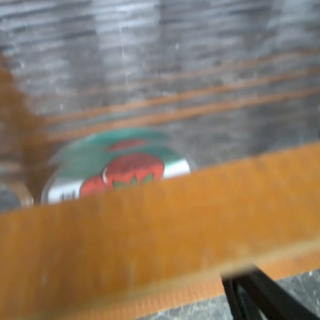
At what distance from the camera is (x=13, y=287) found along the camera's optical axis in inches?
1.90

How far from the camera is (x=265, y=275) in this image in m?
0.08

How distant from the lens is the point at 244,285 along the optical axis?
8.6 cm

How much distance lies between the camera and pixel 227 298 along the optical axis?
97mm

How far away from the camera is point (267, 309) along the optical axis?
7.5cm

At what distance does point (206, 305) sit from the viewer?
0.17m

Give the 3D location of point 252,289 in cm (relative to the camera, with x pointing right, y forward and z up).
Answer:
(3.7, 8.2, -5.0)

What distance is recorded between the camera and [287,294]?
7.3 centimetres

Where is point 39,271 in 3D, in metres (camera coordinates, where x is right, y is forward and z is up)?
(-0.037, 0.050, -0.032)

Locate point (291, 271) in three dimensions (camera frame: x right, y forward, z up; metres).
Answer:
(0.107, 0.172, -0.087)

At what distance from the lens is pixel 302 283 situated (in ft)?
0.62

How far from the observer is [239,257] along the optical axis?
45 millimetres
